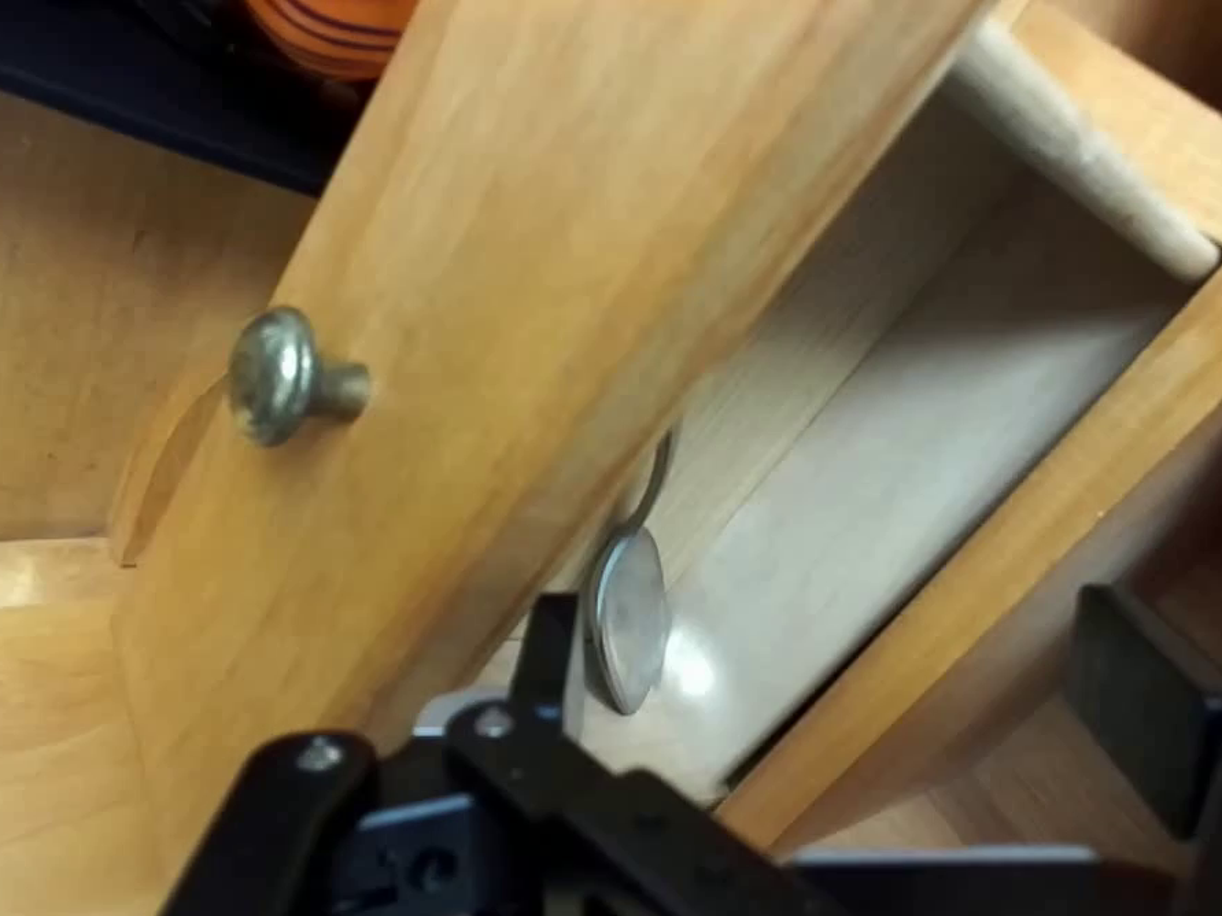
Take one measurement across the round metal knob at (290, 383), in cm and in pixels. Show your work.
True size: about 1.6 cm
Opposite edges: (247, 436), (317, 353)
Size in pixels = sqrt((317 - 247)^2 + (436 - 353)^2) = 109 px
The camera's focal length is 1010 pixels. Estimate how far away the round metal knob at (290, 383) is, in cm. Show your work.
Depth = focal length * true size / size in pixels = 1010 * 1.6 / 109 = 14.8 cm
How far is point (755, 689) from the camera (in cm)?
29.1
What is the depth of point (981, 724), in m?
0.320
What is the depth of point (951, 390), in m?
0.253
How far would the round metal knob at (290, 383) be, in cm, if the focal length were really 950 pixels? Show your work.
Depth = focal length * true size / size in pixels = 950 * 1.6 / 109 = 13.9 cm
